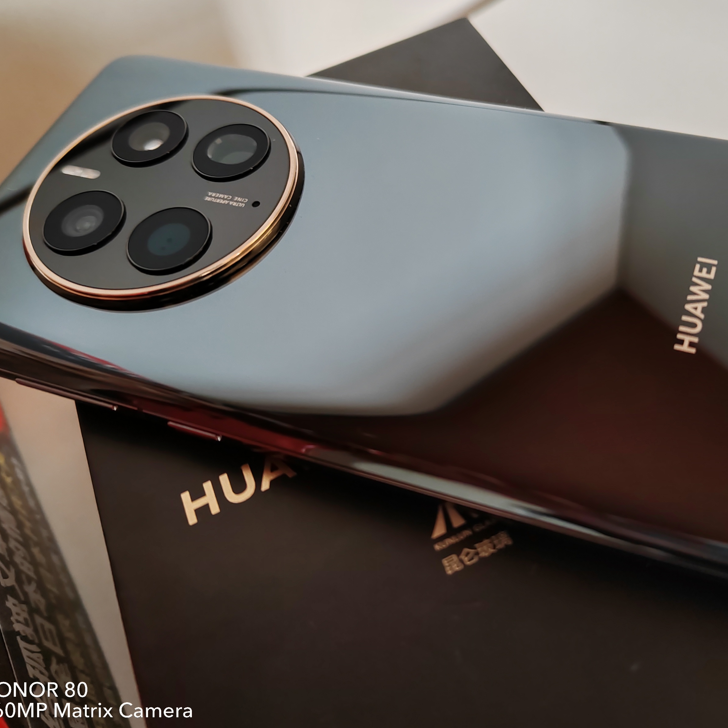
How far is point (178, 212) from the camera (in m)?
0.148
